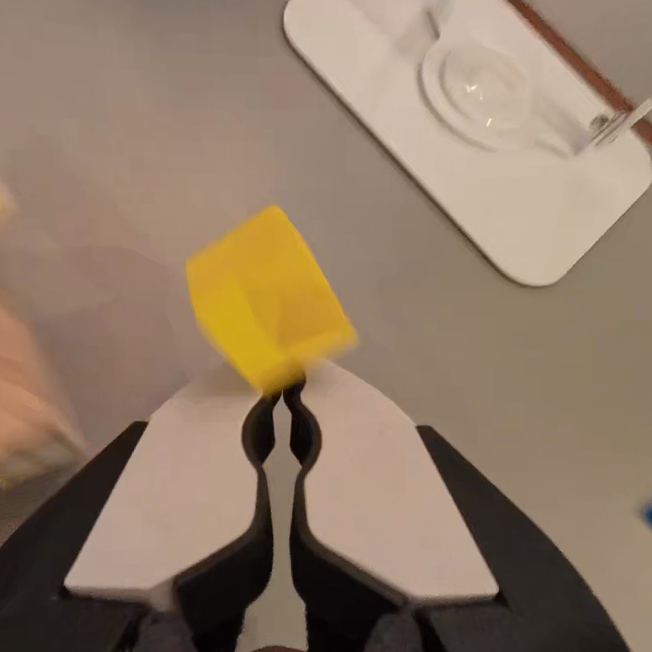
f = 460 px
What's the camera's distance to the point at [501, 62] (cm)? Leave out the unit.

32.5

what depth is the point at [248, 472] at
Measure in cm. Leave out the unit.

8.0

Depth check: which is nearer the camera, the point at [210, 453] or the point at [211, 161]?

point at [210, 453]

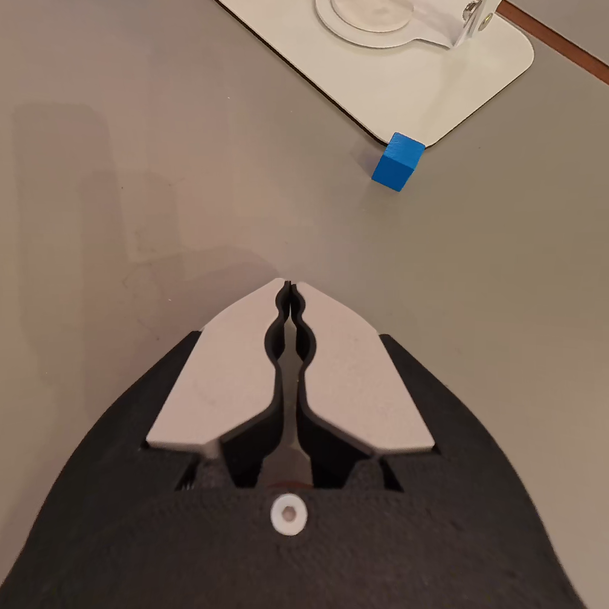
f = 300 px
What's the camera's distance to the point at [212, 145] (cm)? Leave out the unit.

18.7

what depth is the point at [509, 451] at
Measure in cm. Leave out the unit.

15.5

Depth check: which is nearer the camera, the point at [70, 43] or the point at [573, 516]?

point at [573, 516]

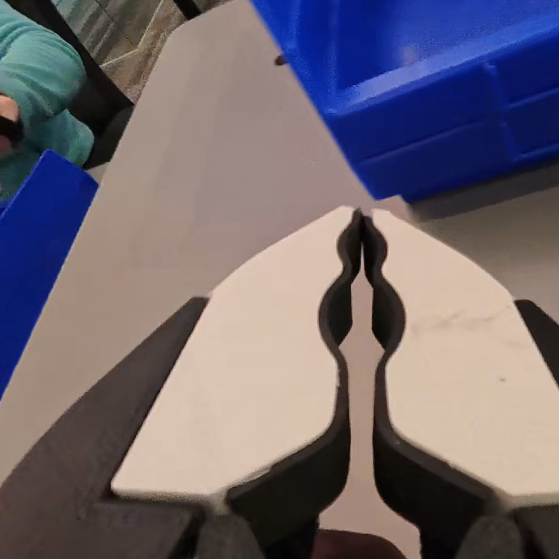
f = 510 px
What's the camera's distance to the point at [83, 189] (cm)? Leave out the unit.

61.9

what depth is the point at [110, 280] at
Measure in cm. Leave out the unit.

34.9

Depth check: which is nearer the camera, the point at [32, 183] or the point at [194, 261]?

point at [194, 261]

